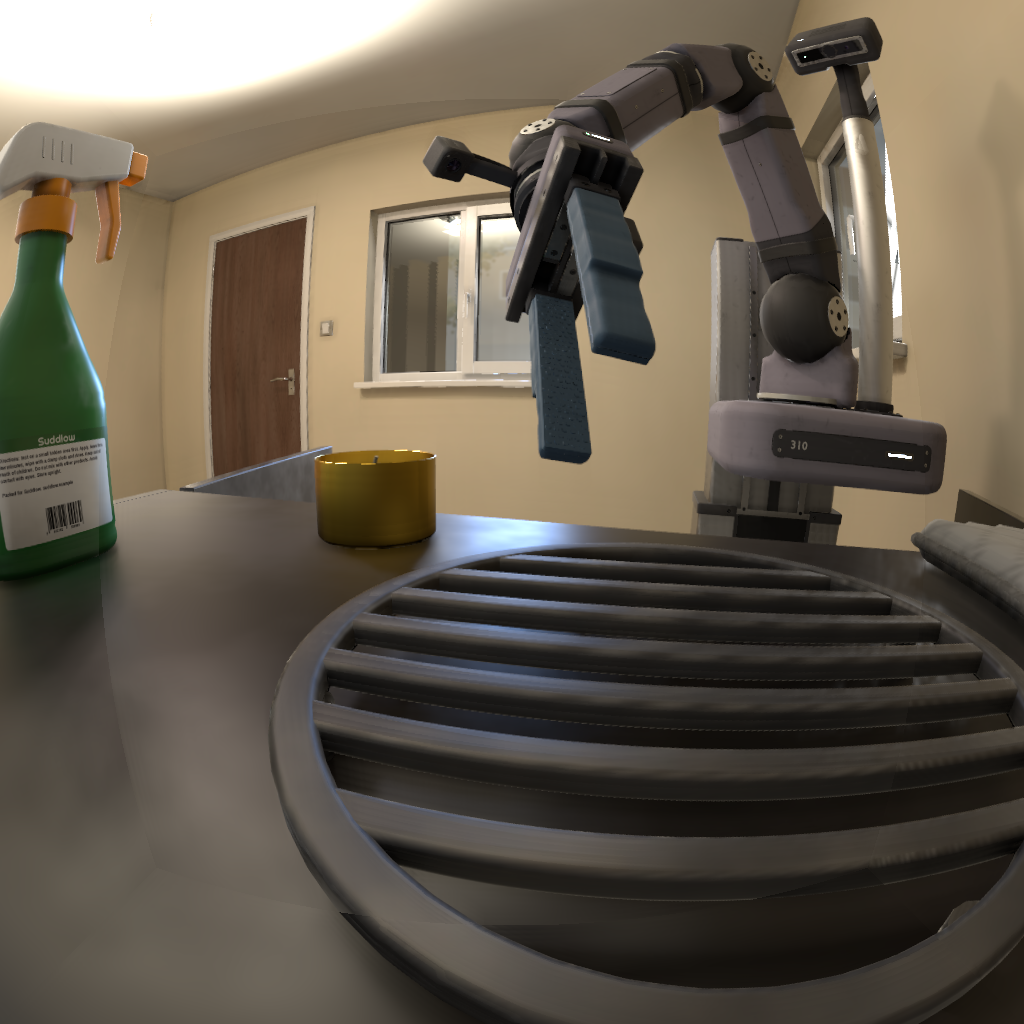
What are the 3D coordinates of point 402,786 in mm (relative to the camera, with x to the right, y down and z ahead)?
(-21, 52, 89)

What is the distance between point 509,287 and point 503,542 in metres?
0.183

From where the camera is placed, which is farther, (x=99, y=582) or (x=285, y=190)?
(x=285, y=190)

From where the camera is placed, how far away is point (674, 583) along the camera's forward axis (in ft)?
0.546

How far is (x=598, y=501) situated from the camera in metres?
2.457

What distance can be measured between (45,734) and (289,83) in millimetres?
2776

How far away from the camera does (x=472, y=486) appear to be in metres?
2.612

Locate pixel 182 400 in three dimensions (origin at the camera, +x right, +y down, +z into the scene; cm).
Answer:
(-225.5, -76.3, 306.3)

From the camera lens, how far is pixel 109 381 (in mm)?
2656

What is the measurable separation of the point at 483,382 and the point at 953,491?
2.034 meters

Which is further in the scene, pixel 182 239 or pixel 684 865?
pixel 182 239

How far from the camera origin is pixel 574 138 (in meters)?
0.241

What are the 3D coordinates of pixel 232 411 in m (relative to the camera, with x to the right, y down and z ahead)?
(-1.757, -0.632, 2.951)

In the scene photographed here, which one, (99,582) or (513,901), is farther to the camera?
(99,582)

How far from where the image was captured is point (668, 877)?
0.167 ft

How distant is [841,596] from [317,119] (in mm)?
3095

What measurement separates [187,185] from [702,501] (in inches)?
149.62

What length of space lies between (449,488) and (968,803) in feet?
8.594

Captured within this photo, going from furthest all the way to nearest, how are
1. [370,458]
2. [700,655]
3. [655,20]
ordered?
[655,20]
[370,458]
[700,655]

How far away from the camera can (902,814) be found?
70 mm

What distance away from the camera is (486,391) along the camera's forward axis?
8.186ft

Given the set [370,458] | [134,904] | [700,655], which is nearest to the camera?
[134,904]

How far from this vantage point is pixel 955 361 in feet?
2.258
